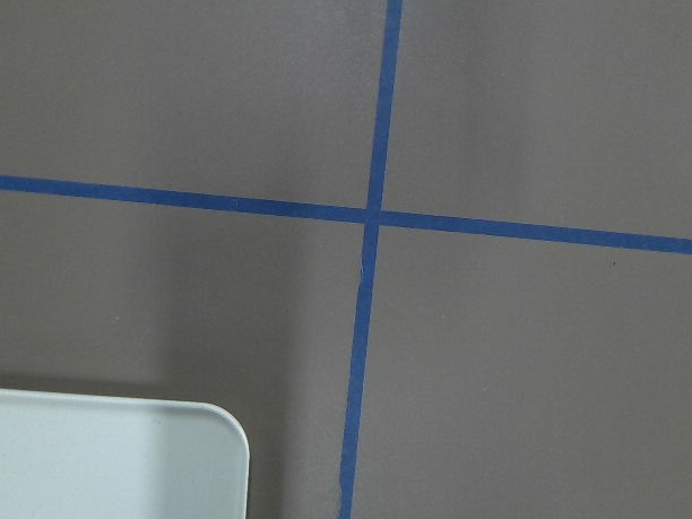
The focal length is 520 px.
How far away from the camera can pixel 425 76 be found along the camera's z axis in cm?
35.4

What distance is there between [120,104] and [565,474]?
394 mm

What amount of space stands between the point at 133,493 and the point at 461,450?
0.22 m

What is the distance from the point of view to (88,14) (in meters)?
0.36

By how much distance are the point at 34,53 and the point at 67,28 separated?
2.8 cm

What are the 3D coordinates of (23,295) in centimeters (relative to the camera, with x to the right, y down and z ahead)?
(-22.1, 2.5, 35.5)

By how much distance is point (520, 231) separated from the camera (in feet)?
1.16

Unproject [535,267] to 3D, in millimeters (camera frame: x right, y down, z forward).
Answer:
(128, 5, 353)

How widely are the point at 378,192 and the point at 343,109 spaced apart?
6.2cm

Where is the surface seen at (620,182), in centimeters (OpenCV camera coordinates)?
(18.5, -5.2, 35.3)

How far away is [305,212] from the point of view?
35.4cm

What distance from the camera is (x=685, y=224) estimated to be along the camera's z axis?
0.35 m

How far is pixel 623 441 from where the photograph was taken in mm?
353

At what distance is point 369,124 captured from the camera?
354 mm

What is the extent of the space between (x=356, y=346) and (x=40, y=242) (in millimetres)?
228

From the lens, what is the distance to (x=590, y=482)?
13.90 inches

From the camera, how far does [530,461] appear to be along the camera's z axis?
0.35 meters

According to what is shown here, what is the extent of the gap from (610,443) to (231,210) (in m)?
0.30
